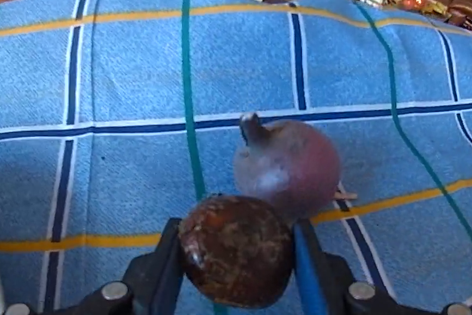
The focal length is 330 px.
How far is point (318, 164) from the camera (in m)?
0.14
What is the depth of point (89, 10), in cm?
20.9
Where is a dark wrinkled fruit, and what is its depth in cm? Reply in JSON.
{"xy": [237, 244], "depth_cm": 10.2}
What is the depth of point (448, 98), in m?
0.26
